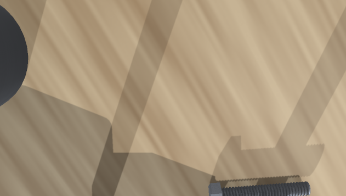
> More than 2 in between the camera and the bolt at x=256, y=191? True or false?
True.
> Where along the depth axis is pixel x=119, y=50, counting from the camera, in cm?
13.6 cm.
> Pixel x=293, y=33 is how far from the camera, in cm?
13.6 cm.
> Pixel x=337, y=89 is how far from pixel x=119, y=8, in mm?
93 mm.
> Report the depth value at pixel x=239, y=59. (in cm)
13.7 cm.
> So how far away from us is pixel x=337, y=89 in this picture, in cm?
14.0 cm.
